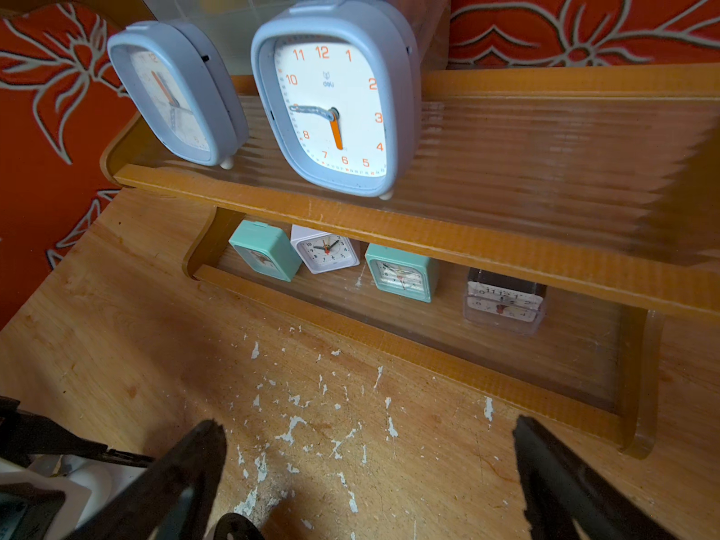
- In terms of depth, which comes first from the camera: the dark cube clock at pixel (505, 299) or the lowest tier at pixel (411, 355)?
- The dark cube clock.
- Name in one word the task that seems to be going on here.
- Organizing
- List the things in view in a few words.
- Alarm clocks, wooden shelf, worn wooden surface, red patterned fabric, black gripper fingers
- What's the as-the-crow-flies distance from the surface at (543, 56) to the dark cube clock at pixel (505, 299)? No need to be exact.
- 39 cm.
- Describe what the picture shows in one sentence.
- Two light blue alarm clocks sit on the upper tier of a wooden shelf with four smaller clocks on the tier below, above a scuffed wooden surface with black gripper fingers at the bottom edge.
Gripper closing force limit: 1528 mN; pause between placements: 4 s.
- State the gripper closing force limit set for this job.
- 1528 mN
